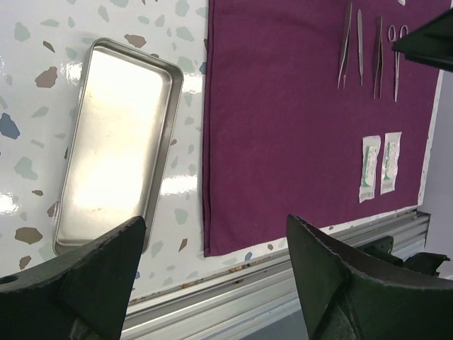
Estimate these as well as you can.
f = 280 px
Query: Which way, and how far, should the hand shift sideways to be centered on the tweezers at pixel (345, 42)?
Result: Right: 194 millimeters.
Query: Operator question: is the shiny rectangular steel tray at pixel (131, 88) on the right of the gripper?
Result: Nope.
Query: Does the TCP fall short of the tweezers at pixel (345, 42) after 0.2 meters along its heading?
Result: Yep.
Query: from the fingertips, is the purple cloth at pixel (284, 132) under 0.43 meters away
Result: Yep.
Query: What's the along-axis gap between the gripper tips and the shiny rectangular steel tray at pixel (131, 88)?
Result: ~170 millimeters.
